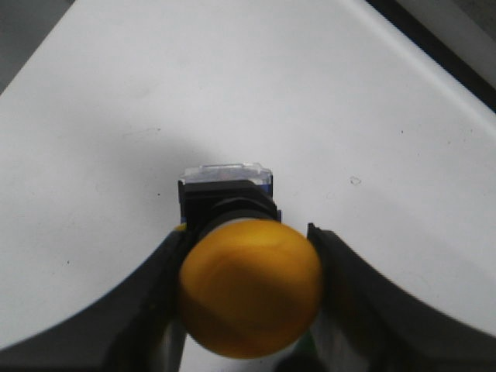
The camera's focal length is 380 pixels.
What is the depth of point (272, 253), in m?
0.094
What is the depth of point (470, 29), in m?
0.263
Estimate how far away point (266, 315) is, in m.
0.094
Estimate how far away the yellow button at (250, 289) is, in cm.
9.8
